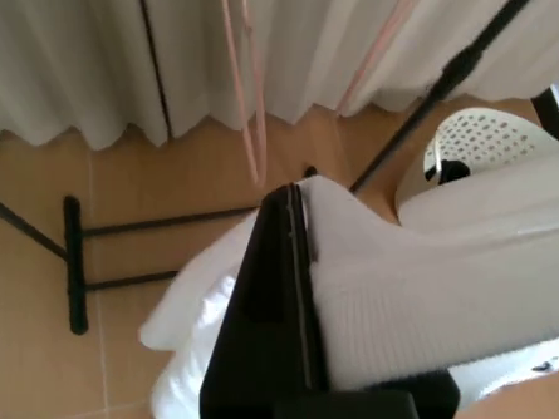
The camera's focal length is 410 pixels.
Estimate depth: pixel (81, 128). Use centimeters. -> Close to 116 cm.
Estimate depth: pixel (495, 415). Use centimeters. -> Close to 122 cm.
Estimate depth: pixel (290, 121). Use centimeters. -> Close to 141 cm.
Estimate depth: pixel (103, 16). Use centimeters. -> Close to 89 cm.
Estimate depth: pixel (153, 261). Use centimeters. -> Close to 123 cm.
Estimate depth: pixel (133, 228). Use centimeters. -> Close to 125 cm.
